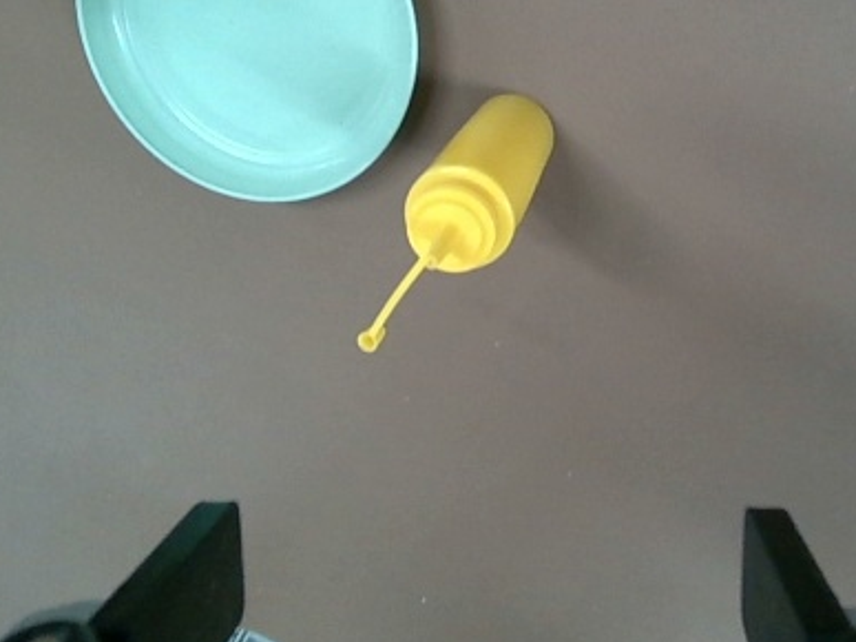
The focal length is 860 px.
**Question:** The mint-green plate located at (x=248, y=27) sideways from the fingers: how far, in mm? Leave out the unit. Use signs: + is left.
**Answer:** 162

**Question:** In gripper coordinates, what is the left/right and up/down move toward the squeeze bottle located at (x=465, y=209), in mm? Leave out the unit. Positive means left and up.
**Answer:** [25, 39]

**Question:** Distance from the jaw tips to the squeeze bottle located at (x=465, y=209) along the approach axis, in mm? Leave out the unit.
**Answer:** 198

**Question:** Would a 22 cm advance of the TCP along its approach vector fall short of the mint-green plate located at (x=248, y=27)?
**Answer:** Yes

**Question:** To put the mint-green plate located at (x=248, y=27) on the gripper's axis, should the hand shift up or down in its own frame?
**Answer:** up

